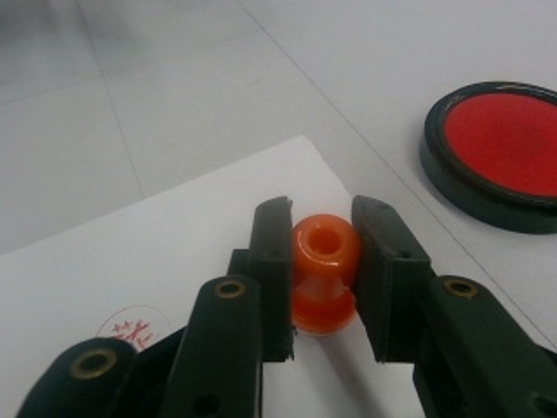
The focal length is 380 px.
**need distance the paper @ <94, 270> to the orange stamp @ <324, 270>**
8.8 cm.

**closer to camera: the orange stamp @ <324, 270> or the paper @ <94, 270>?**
The orange stamp.

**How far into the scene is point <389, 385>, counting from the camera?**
10.2 cm.

